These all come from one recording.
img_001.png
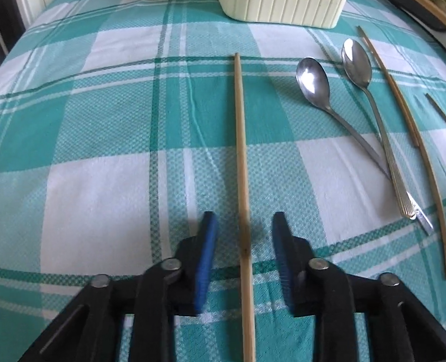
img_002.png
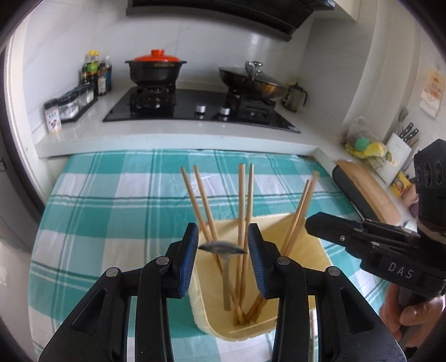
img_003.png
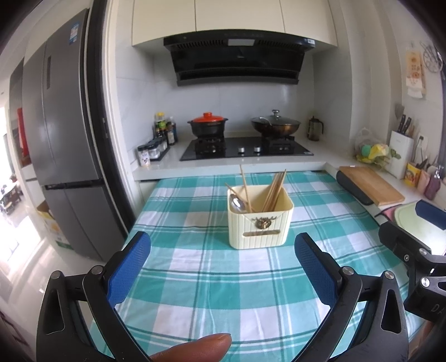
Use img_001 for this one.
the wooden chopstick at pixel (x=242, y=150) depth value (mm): 151
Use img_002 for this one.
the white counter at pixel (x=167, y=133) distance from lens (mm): 435
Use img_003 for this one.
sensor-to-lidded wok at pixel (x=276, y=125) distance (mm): 885
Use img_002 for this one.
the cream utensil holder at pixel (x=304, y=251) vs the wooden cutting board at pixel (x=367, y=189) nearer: cream utensil holder
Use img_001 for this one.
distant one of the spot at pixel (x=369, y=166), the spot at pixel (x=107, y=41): spot at pixel (x=107, y=41)
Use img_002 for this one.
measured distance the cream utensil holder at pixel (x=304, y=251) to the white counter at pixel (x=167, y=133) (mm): 415
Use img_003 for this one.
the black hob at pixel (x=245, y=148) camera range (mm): 1008
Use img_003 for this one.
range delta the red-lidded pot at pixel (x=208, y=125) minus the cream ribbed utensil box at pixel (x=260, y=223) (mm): 554
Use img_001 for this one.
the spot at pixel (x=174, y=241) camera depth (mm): 124
